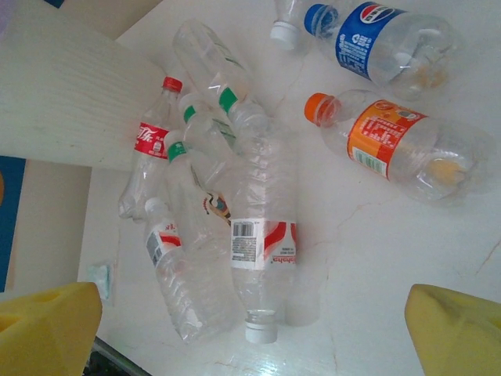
(1) To hide the barcode label at pixel x=371, y=162, which half of the photo should you cover, the right or left?
Solution: right
(2) To keep clear of the barcode label at pixel x=371, y=162, which way should the gripper head, right or left, from the camera's view?
Solution: left
